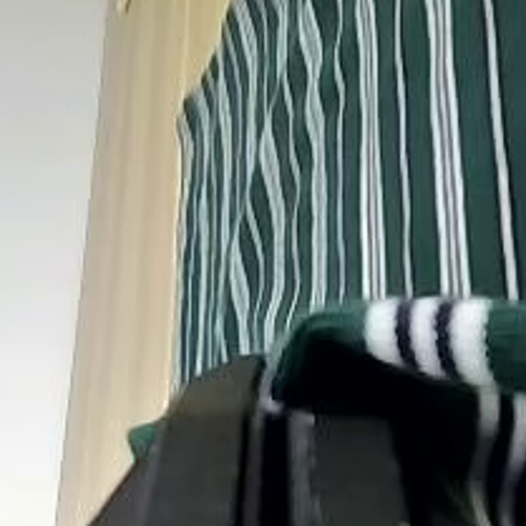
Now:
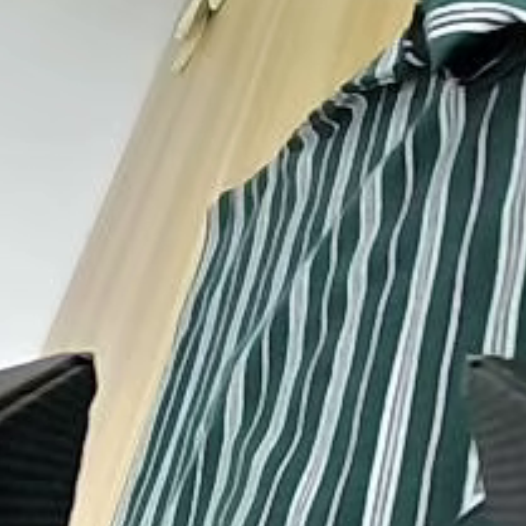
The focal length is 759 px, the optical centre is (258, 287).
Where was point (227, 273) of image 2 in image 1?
[207, 170]
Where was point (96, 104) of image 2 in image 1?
[55, 69]
